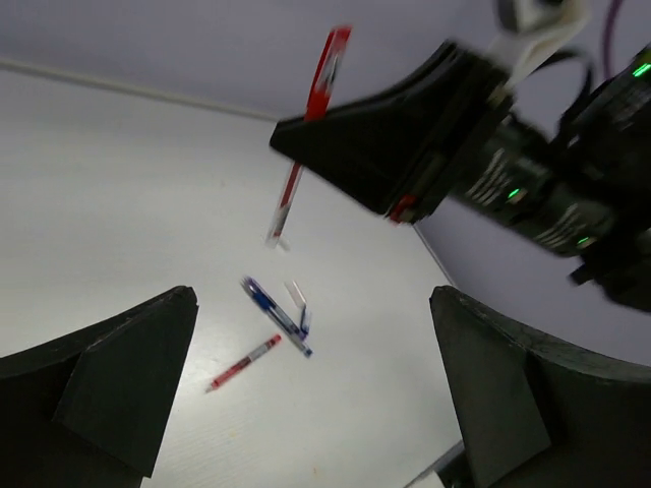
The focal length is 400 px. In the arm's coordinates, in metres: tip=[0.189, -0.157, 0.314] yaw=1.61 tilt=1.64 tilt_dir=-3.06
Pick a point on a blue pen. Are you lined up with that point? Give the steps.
Blue pen: pixel (254, 290)
Where the gripper would land if lowered vertically: (127, 483)
Offset right in the picture: about 0.087 m
Offset up in the picture: about 0.245 m
Picture right, in the arm's axes = (cos(yaw), sin(yaw)) = (cos(1.61), sin(1.61)) = (-0.039, 0.999)
Picture up, in the arm's axes = (-sin(yaw), cos(yaw)) = (-0.999, -0.039)
Move = offset right * picture right + offset up * picture up = 0.087 * (-0.039, 0.999) + 0.245 * (-0.999, -0.039) = (-0.248, 0.077) m
Goal = tip + move = (0.189, -0.157) + (-0.248, 0.077) = (-0.059, -0.080) m
Length of the move = sqrt((-0.248)^2 + 0.077^2) = 0.260 m
Lined up (within 0.02 m)? 0.260 >= 0.02, so no
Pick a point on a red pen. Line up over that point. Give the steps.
Red pen: pixel (260, 350)
Where the gripper would land if lowered vertically: (127, 483)
Offset right in the picture: about 0.106 m
Offset up in the picture: about 0.160 m
Picture right, in the arm's axes = (cos(yaw), sin(yaw)) = (cos(1.61), sin(1.61)) = (-0.039, 0.999)
Picture up, in the arm's axes = (-sin(yaw), cos(yaw)) = (-0.999, -0.039)
Move = offset right * picture right + offset up * picture up = 0.106 * (-0.039, 0.999) + 0.160 * (-0.999, -0.039) = (-0.164, 0.100) m
Goal = tip + move = (0.189, -0.157) + (-0.164, 0.100) = (0.025, -0.057) m
Length of the move = sqrt((-0.164)^2 + 0.100^2) = 0.192 m
Lined up before moving (within 0.02 m)? 0.192 >= 0.02, so no
